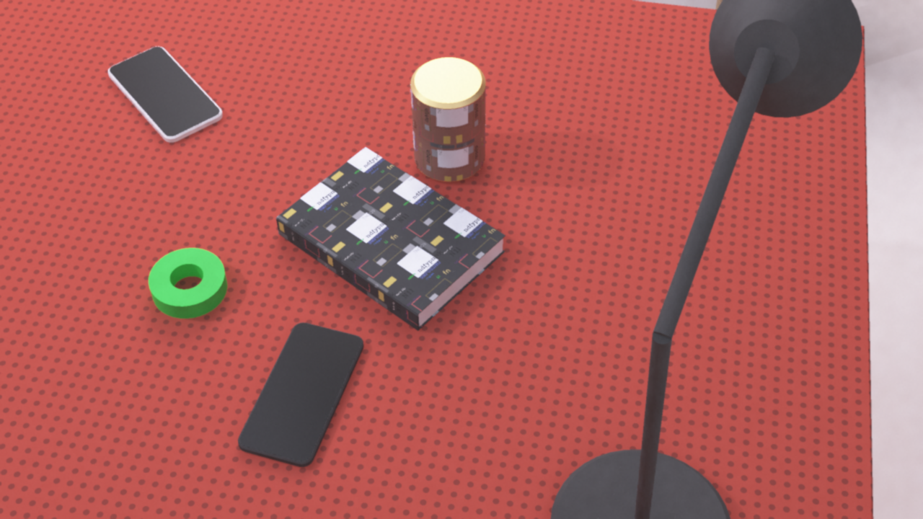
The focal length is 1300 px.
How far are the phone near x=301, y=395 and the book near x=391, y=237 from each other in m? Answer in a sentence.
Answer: The Euclidean distance from the phone near x=301, y=395 to the book near x=391, y=237 measures 0.19 m.
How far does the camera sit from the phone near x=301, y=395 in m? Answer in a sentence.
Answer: The phone near x=301, y=395 lies at roughly 1.16 m from the camera.
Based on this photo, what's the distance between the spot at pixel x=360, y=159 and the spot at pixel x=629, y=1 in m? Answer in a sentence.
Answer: The 3D distance between the spot at pixel x=360, y=159 and the spot at pixel x=629, y=1 comes to 0.41 m.
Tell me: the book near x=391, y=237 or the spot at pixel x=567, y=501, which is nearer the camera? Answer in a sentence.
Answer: For the book near x=391, y=237 versus the spot at pixel x=567, y=501, closer to the camera is the spot at pixel x=567, y=501.
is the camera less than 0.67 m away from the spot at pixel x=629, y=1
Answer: no
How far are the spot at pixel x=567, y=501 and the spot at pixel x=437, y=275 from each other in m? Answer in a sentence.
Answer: As the crow flies, the spot at pixel x=567, y=501 to the spot at pixel x=437, y=275 is 0.26 m.
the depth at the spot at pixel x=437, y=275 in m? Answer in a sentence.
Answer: From the lens, the spot at pixel x=437, y=275 is about 1.23 m away.
